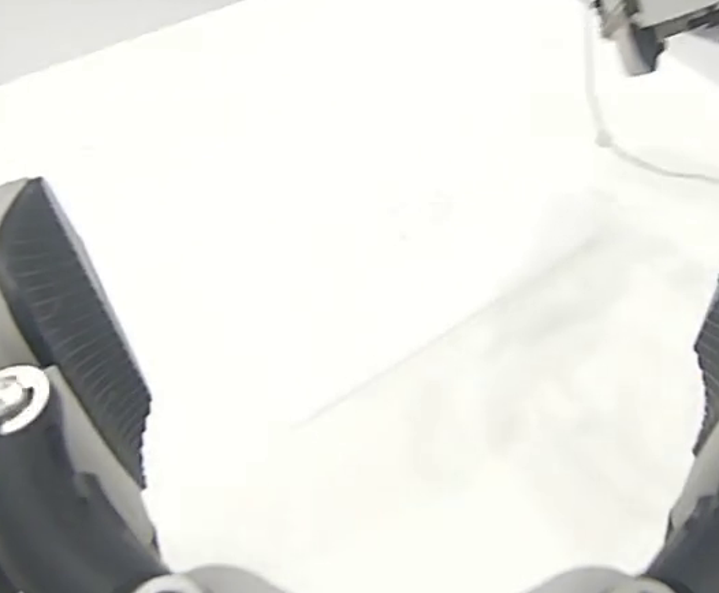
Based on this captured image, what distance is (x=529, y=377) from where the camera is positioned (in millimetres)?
425

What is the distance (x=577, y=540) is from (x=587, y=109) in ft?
1.334

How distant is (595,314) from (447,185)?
149mm

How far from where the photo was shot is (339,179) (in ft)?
1.607

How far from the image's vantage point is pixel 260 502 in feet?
1.164

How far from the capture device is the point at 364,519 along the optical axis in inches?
14.13

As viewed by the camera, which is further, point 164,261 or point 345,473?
point 164,261

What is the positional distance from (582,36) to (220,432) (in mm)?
579

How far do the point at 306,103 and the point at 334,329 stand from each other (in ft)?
0.703

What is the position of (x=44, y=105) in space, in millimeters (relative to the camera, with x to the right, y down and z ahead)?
(-230, -139, 478)

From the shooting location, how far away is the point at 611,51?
68.2cm

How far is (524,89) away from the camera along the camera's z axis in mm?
603

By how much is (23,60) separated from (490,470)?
1.642 metres

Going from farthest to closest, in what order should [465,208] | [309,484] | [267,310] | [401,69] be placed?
1. [401,69]
2. [465,208]
3. [267,310]
4. [309,484]

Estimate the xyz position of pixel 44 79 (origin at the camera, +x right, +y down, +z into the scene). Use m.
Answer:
(-0.239, -0.163, 0.493)

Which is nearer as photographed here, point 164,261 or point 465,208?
point 164,261

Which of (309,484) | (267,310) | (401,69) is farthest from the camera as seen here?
(401,69)

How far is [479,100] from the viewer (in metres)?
0.578

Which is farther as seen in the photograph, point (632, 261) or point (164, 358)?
point (632, 261)

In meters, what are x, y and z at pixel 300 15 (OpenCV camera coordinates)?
(-0.058, -0.268, 0.604)

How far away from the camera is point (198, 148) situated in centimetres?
48.1

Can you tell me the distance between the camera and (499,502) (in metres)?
0.378

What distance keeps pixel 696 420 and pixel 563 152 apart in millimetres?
250
